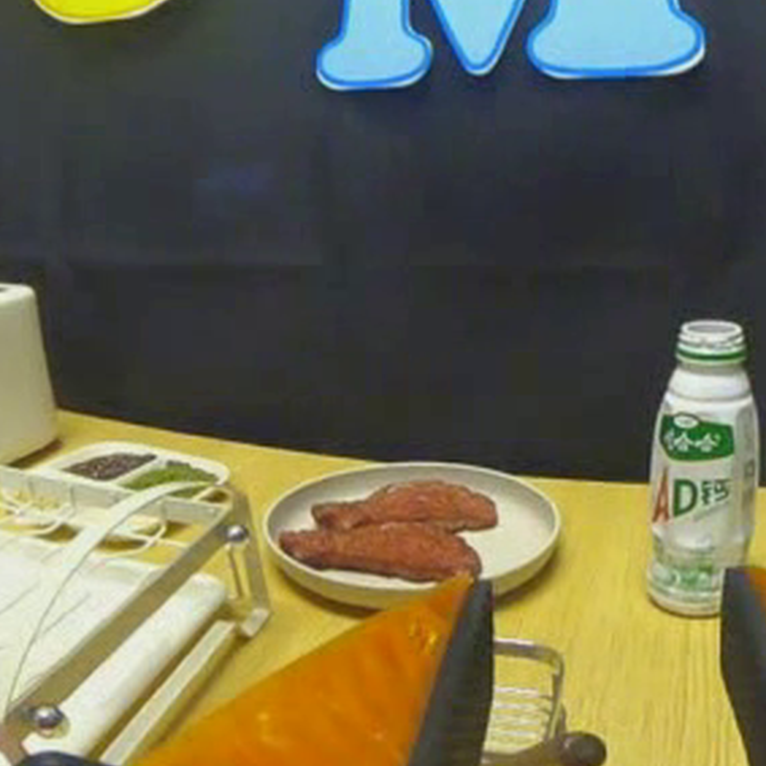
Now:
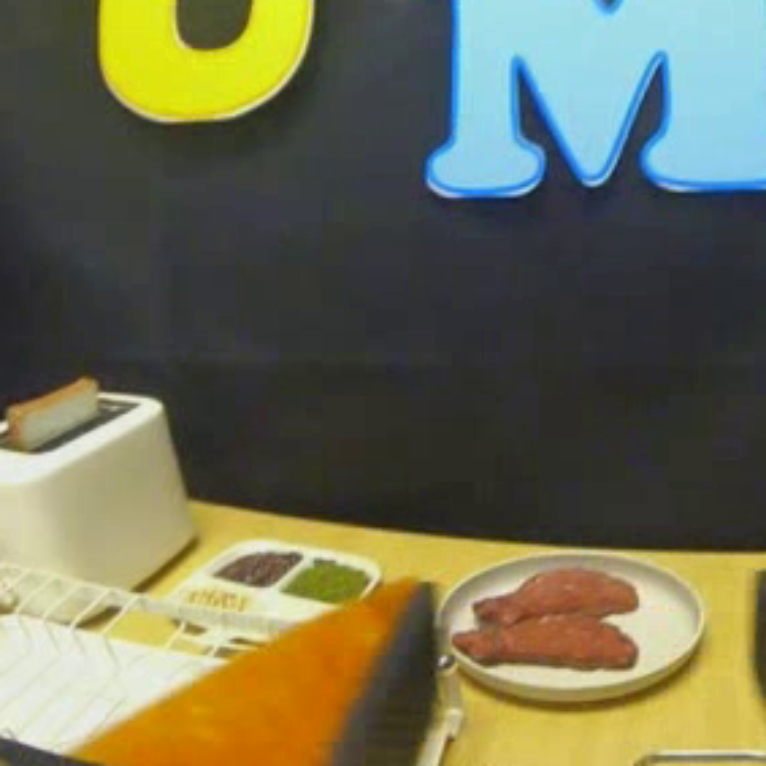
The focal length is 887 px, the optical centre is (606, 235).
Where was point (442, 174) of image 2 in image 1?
[331, 67]
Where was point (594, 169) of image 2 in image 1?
[479, 57]
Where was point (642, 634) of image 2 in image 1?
[489, 547]
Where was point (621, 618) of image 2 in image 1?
[473, 532]
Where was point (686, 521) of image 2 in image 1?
[566, 439]
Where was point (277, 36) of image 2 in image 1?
out of view
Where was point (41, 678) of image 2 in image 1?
out of view
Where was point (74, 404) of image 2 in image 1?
out of view
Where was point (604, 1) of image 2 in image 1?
out of view
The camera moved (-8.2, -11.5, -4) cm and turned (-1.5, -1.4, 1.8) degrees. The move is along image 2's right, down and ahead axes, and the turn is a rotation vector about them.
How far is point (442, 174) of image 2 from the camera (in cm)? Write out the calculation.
In image 1: (331, 67)
Lens distortion: too large to triangulate
Depth ≈ 77.0 cm
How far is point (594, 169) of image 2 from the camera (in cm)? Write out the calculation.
In image 1: (479, 57)
Lens distortion: too large to triangulate
Depth ≈ 74.8 cm
